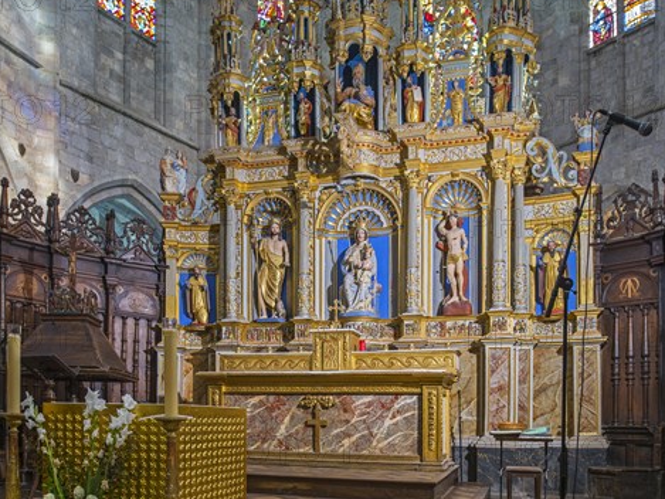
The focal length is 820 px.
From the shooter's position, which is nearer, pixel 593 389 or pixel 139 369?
pixel 593 389

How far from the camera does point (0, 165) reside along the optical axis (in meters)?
15.7

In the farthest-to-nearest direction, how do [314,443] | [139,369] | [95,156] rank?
[95,156], [139,369], [314,443]

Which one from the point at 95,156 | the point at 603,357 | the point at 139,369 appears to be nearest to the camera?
the point at 603,357

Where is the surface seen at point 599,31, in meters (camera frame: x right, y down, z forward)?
(5.77, -4.71, 17.98)

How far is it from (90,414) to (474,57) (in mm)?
9214

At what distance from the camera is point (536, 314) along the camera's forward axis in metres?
11.3

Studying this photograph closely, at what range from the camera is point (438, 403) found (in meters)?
8.92

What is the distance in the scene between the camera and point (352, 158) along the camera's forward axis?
1160cm

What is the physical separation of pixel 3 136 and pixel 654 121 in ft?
41.4

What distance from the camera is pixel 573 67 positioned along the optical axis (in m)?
18.2

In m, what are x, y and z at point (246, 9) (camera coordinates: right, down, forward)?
(-2.30, -6.38, 21.98)

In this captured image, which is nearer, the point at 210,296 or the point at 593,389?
the point at 593,389

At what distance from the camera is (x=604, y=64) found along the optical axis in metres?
17.7

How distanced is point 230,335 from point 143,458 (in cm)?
782

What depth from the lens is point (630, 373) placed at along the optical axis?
11459mm

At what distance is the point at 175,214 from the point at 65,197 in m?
5.72

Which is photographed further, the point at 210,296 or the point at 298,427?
the point at 210,296

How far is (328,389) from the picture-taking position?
9367 mm

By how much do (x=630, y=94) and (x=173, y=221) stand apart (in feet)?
32.5

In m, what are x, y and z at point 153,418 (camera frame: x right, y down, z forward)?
(-0.89, 0.84, 4.09)

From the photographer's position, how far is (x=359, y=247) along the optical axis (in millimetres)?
11913

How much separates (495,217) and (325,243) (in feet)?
8.31
